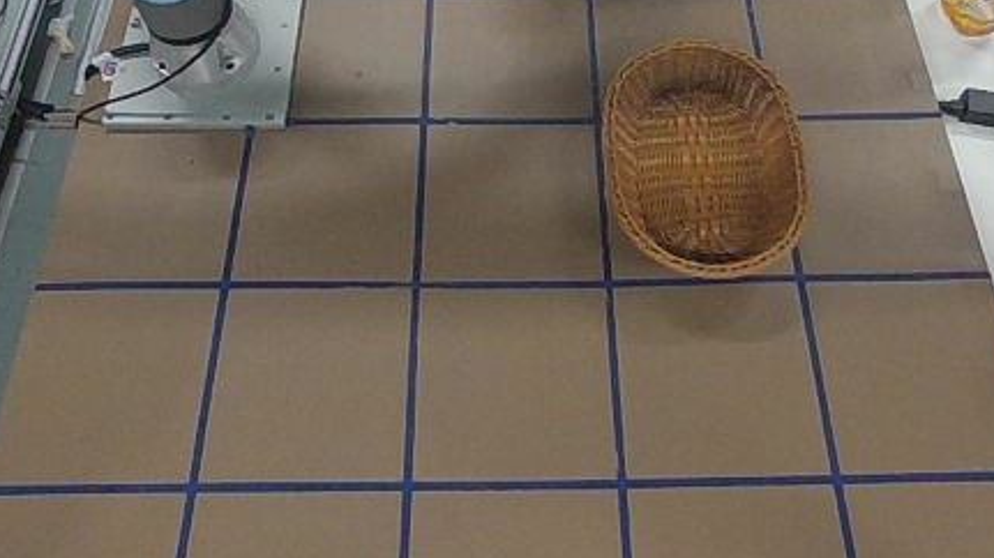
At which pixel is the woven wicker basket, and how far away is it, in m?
(706, 160), 1.127 m
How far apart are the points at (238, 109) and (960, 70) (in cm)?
107.8
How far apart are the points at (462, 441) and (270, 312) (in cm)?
28.5
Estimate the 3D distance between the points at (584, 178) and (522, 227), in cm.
10.8
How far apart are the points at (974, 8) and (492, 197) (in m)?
0.822
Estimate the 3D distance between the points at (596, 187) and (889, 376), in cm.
41.5
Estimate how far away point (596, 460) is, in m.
0.955
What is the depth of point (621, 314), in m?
1.040
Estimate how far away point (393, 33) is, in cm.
125.7
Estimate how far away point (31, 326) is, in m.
1.034
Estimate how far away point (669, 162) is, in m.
1.124
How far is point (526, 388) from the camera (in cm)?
99.8
